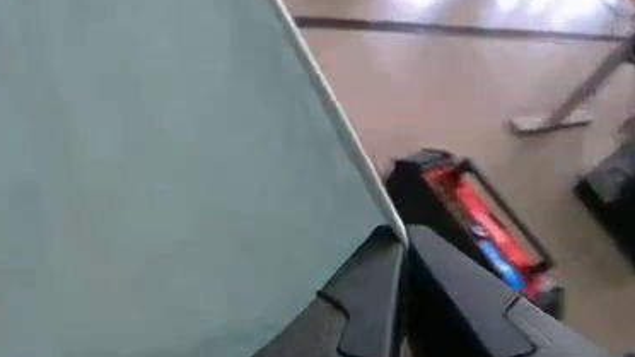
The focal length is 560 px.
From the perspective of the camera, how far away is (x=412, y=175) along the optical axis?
1446mm

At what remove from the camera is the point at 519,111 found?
270.1cm

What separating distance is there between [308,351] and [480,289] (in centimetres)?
2.8

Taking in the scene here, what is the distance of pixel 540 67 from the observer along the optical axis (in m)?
3.154

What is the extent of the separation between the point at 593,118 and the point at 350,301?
3.382 metres

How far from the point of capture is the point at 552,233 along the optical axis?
2.190 m

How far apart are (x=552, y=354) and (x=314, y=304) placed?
3.0cm

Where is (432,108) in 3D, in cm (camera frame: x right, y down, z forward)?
(50.0, -30.2, 235.4)

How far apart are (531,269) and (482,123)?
3.916 feet

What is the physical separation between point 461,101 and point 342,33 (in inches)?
24.82

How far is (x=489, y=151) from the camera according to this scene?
235.6cm

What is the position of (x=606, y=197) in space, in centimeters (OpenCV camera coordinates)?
(130.9, 8.5, 239.8)

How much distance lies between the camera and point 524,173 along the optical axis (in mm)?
2366

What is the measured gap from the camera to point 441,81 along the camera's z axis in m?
2.529

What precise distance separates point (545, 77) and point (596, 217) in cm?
101.6

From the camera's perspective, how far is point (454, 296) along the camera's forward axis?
7.4 cm

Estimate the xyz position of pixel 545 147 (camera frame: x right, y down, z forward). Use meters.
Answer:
(1.100, -0.148, 2.582)

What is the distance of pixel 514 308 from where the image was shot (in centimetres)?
7.0
